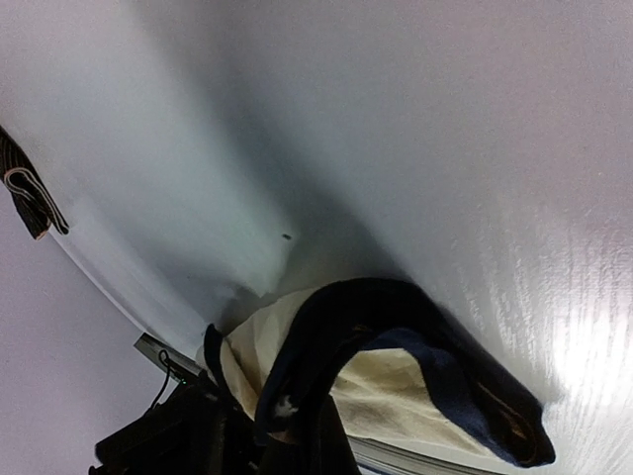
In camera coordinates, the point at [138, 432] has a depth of 0.115 metres.
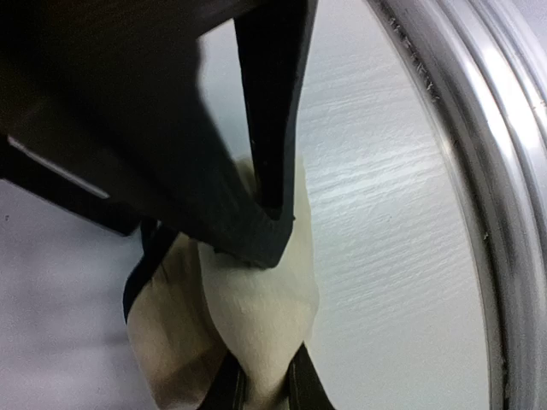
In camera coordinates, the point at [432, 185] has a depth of 0.118 metres.
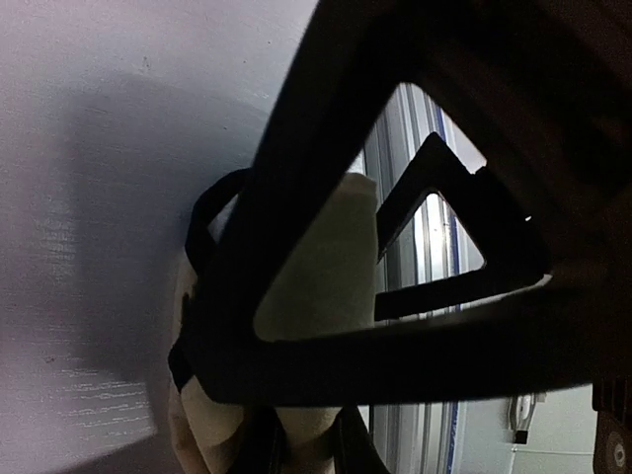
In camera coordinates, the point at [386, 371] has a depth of 0.037 metres.
